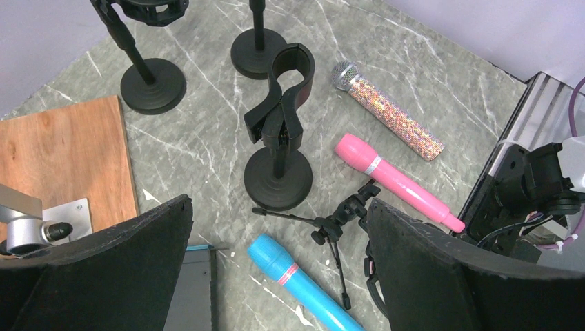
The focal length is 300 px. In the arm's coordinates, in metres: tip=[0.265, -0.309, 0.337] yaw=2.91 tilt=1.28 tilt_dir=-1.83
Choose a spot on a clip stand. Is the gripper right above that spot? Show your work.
Clip stand: pixel (276, 172)
Spot straight below the gripper: (273, 257)
Error right in the image ≈ 0.002 m
Error up in the image ≈ 0.123 m
Image right, in the arm's axes = (cos(yaw), sin(yaw)) = (cos(2.91), sin(2.91)) = (-0.973, 0.230)
Image up, in the arm's axes = (-sin(yaw), cos(yaw)) = (-0.230, -0.973)
Move = error right × image right + error up × image up = 0.002 × (-0.973, 0.230) + 0.123 × (-0.230, -0.973) = (-0.030, -0.119) m
Target = tip + move = (0.265, -0.309) + (-0.030, -0.119) = (0.235, -0.428) m
Length of the move = √((-0.030)² + (-0.119)²) = 0.123 m
Lined up (within 0.02 m)? 0.123 ≥ 0.02, so no
